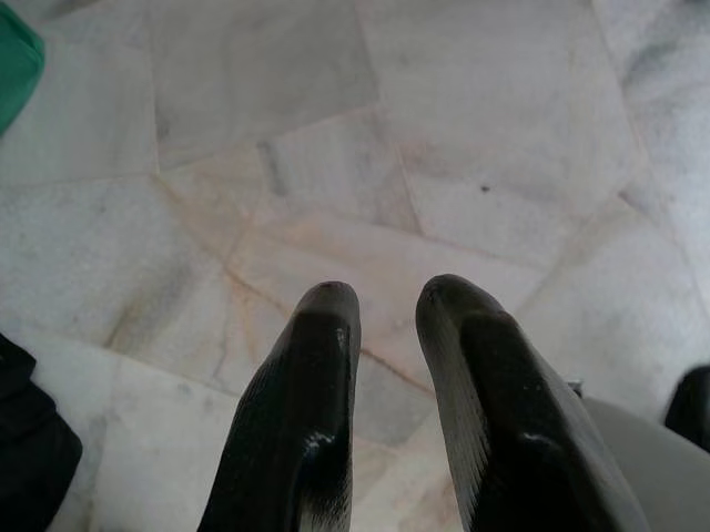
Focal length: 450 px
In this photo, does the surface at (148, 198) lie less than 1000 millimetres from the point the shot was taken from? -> Yes.
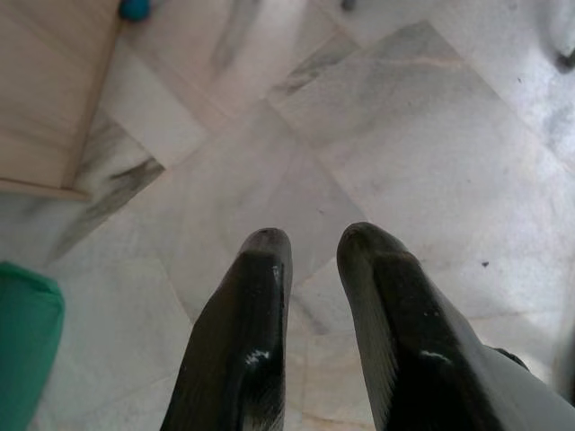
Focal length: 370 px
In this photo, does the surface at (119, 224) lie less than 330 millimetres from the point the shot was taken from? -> No.
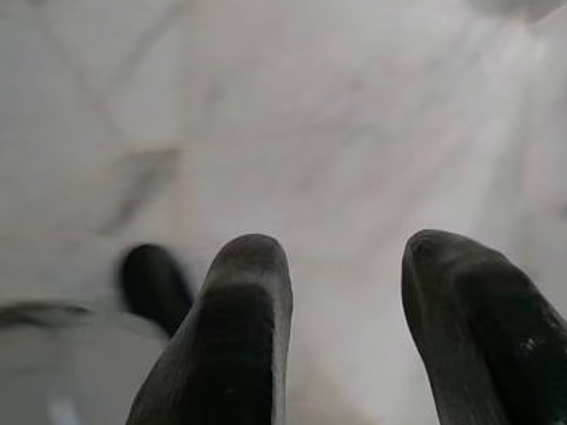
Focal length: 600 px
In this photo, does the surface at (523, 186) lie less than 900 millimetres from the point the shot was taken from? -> Yes.
